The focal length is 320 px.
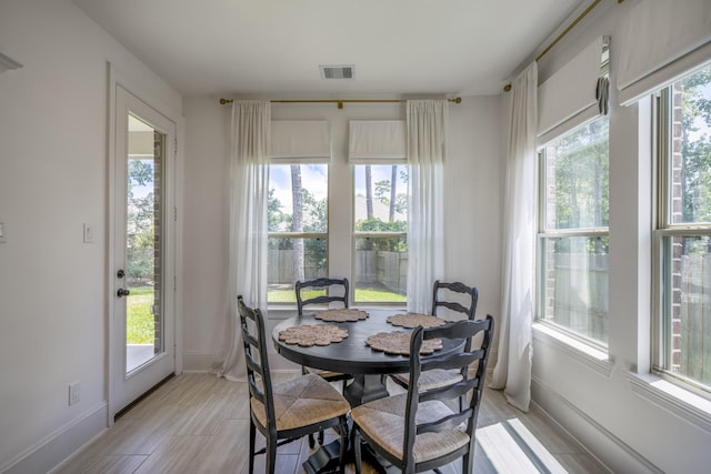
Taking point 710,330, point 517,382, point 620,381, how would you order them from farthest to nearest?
point 517,382
point 620,381
point 710,330

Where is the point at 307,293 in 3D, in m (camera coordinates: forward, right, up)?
(3.36, -0.50, -0.59)

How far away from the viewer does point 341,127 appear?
10.8 ft

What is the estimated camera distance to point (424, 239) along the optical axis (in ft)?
10.3

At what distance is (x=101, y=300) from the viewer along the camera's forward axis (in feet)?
7.52

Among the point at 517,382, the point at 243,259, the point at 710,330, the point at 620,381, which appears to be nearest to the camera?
the point at 710,330

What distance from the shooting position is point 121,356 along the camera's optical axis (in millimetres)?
2465

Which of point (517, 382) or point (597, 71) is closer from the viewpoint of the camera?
point (597, 71)

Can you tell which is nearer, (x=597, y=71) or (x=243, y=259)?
(x=597, y=71)

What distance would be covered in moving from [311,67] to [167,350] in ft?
9.66

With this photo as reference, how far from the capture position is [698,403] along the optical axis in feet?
4.71

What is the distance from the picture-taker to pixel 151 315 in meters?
2.92

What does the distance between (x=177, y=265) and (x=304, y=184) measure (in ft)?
4.96

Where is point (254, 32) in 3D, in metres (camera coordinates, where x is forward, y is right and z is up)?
(2.29, -0.72, 1.46)

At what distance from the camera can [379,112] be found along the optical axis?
10.8 feet

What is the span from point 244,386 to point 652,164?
341 centimetres

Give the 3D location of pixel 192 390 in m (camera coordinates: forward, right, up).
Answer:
(2.91, -1.47, -1.39)

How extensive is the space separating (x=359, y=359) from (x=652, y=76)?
79.4 inches

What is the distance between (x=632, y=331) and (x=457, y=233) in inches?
66.9

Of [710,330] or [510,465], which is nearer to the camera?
[710,330]

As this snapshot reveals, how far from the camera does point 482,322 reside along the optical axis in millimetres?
1443

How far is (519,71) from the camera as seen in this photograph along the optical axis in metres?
2.83

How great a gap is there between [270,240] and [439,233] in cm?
173
